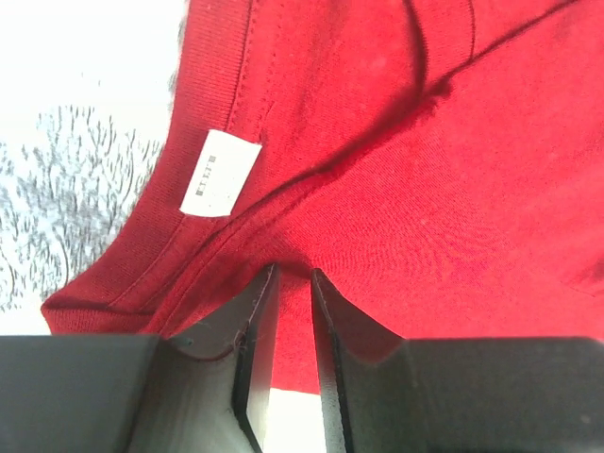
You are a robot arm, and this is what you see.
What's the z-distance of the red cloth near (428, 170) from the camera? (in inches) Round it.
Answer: about 6in
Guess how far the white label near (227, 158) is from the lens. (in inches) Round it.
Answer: about 5in
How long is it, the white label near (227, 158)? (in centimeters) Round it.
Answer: about 3cm
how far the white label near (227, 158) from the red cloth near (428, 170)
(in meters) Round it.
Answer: about 0.08m
